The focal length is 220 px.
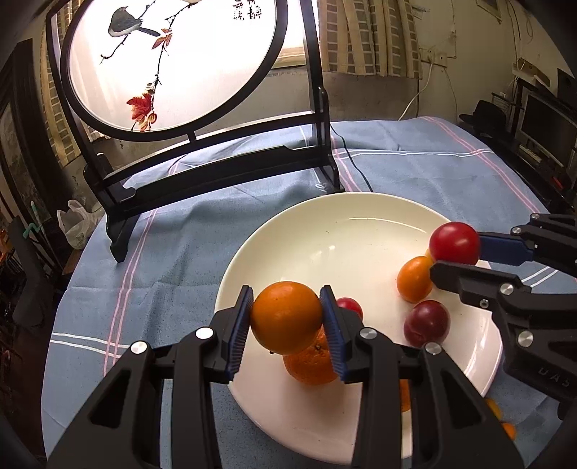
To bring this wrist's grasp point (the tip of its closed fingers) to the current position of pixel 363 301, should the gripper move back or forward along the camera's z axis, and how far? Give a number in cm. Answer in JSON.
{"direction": "forward", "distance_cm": 5.2}

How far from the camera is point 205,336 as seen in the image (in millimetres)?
73

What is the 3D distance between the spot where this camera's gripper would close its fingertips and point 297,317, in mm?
33

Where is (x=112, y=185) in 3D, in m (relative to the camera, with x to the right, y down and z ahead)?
(-0.279, -0.083, 0.271)

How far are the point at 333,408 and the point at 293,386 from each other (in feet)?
0.11

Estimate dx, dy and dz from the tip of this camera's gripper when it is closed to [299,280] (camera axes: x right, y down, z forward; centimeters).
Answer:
(1.3, 0.6, 7.4)

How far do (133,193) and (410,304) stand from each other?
16.75 inches

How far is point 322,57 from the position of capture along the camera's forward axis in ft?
1.91

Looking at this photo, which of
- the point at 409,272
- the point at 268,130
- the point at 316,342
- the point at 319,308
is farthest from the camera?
the point at 268,130

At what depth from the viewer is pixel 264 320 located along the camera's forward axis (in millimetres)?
98

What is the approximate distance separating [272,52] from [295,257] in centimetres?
24.1

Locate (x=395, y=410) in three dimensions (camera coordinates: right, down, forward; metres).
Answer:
(0.030, 0.047, 0.041)

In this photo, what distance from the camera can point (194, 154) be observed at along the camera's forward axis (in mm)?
438

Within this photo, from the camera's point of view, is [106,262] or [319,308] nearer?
[319,308]

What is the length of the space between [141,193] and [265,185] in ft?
0.65

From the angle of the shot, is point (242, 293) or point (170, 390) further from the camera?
point (170, 390)

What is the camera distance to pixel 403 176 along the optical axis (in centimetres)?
30.6

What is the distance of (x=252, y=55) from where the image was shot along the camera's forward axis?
7.63 inches

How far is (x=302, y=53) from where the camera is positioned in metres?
0.68

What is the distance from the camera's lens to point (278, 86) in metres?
0.77

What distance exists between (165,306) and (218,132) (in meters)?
0.22

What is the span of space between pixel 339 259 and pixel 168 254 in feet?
0.68

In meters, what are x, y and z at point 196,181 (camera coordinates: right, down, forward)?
(-0.127, -0.079, 0.293)

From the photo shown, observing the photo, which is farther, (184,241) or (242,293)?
(184,241)

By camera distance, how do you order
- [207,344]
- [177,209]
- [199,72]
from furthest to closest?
[177,209] > [199,72] > [207,344]

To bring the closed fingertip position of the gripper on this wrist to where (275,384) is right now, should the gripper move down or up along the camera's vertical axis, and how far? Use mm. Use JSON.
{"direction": "down", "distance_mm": 74}

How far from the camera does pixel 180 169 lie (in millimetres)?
411
